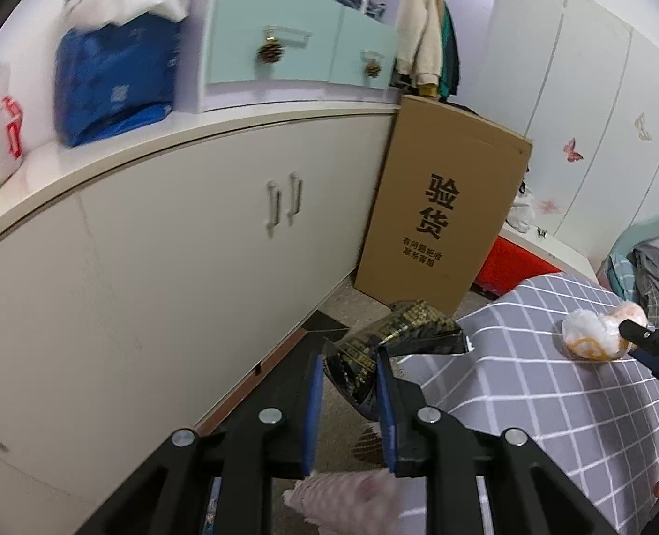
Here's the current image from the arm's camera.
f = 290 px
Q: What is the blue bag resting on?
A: The white countertop
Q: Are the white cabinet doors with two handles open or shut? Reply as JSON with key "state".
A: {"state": "shut"}
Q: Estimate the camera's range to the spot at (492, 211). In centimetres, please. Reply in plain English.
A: About 79.9 cm.
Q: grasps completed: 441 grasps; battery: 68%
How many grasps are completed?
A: 441 grasps have been completed.
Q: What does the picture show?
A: A robot gripper holds a shiny black and gold package in a bedroom with white cabinets, a leaning cardboard box and a checked bedspread.
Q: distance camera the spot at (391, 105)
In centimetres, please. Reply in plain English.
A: It's about 86.5 cm away.
